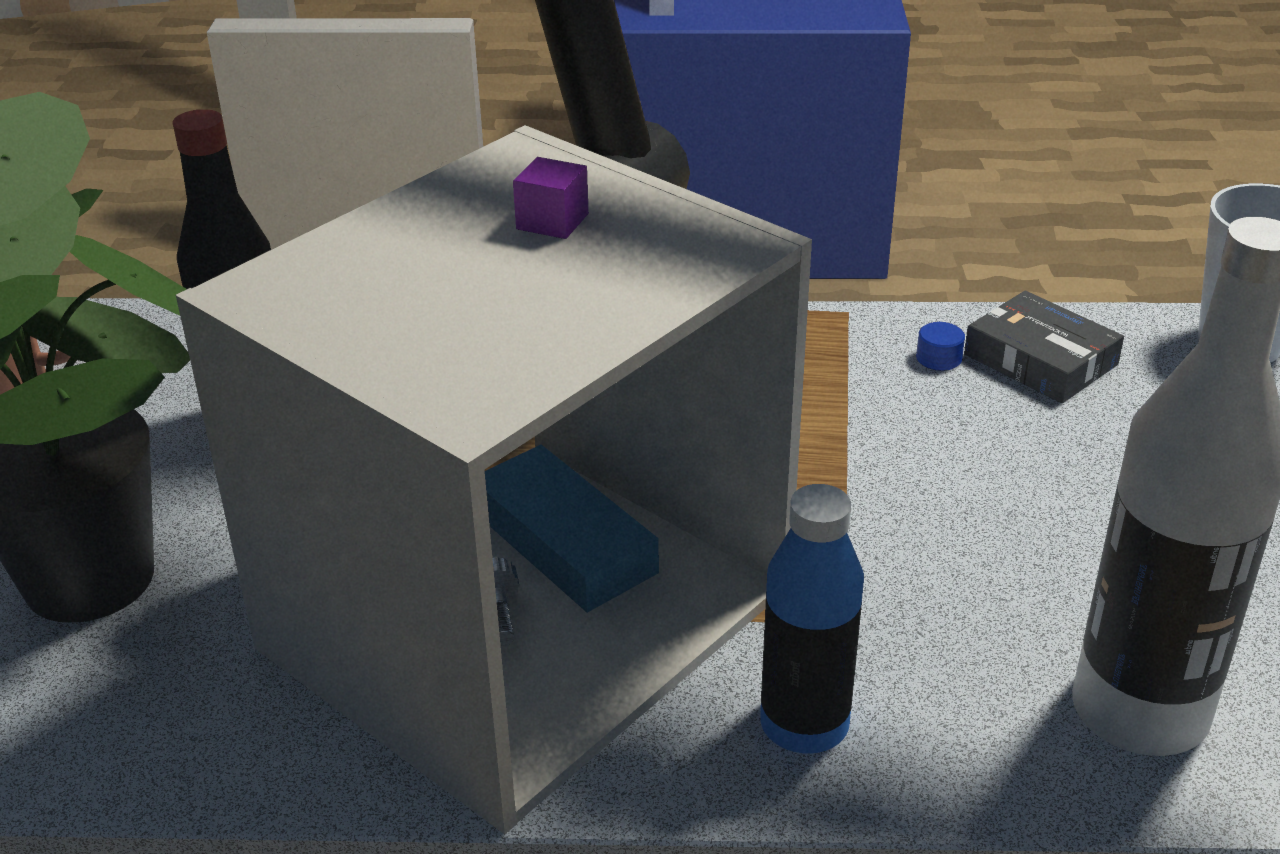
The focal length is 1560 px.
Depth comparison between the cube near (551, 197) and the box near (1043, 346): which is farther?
the box
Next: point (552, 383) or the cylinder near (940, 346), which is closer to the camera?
point (552, 383)
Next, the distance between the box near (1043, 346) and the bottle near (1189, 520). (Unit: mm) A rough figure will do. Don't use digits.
three hundred eighty millimetres
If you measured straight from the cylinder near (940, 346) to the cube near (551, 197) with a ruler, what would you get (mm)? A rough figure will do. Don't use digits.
four hundred twenty-one millimetres
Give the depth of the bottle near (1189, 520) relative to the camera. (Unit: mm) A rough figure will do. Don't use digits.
seven hundred forty-seven millimetres
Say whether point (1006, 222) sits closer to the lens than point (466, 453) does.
no
